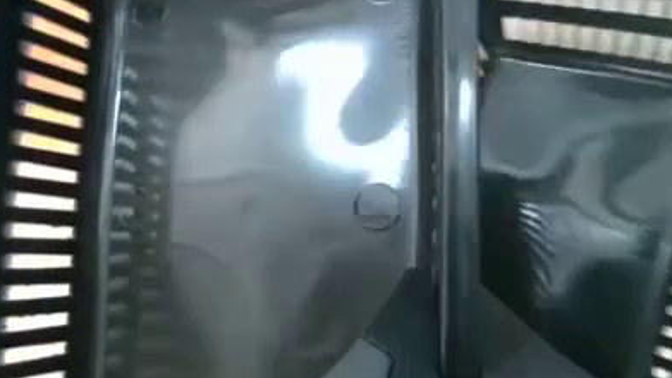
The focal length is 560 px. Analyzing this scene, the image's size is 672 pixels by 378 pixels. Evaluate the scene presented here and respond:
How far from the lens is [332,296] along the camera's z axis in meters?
0.169

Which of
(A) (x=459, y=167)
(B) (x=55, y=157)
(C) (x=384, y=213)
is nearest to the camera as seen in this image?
(A) (x=459, y=167)

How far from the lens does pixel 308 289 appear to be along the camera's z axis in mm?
172

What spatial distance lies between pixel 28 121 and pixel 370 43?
0.365ft

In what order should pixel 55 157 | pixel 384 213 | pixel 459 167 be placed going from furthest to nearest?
pixel 55 157 → pixel 384 213 → pixel 459 167

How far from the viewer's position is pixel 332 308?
0.169m

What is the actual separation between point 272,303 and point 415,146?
0.066m

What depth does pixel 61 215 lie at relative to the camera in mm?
192

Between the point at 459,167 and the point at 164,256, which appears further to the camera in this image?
the point at 164,256

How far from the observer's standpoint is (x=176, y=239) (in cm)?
19.1

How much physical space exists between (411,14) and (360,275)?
0.082 m

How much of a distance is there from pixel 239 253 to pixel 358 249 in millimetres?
40

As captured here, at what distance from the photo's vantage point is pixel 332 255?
17.1cm

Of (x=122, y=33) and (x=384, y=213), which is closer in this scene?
(x=384, y=213)

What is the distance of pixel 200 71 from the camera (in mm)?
196

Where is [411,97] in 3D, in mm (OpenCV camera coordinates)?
(23, -28, 169)

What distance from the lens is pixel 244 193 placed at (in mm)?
185

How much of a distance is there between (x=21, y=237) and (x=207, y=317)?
0.062 metres

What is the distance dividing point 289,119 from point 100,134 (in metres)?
0.072

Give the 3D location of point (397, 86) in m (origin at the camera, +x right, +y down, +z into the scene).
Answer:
(0.019, -0.031, 0.171)

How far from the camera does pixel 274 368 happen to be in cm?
17.2

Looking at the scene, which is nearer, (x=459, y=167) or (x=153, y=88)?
(x=459, y=167)

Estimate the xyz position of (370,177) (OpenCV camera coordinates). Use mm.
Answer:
(11, -3, 170)
